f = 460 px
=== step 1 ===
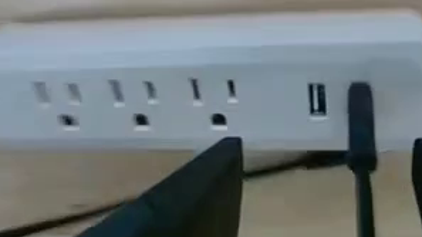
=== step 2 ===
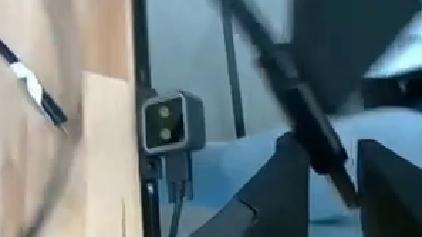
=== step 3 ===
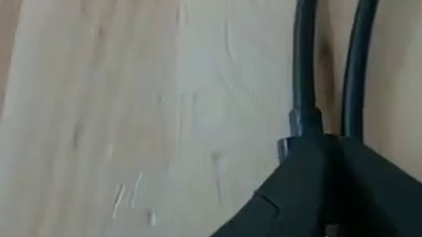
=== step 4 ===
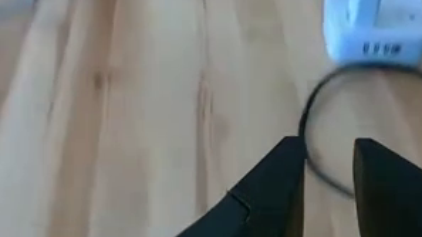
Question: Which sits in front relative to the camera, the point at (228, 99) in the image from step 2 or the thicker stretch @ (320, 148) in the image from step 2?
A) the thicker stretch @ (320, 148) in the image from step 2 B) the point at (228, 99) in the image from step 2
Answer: A

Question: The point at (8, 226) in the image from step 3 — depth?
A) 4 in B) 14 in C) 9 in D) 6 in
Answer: A

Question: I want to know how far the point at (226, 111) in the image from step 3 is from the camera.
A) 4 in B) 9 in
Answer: A

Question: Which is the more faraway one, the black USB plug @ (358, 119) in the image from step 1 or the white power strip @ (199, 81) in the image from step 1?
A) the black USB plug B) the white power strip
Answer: B

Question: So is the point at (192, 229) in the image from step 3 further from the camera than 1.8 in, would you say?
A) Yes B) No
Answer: A

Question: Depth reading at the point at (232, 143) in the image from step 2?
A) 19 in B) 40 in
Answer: B

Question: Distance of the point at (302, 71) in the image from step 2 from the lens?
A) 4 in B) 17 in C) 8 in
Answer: A

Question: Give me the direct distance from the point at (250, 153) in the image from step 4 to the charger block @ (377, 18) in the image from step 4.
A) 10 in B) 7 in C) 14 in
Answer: B

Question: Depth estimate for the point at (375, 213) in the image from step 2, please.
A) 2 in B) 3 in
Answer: B

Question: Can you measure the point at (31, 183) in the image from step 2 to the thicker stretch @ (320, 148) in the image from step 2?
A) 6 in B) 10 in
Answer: B

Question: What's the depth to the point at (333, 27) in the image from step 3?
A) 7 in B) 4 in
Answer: B

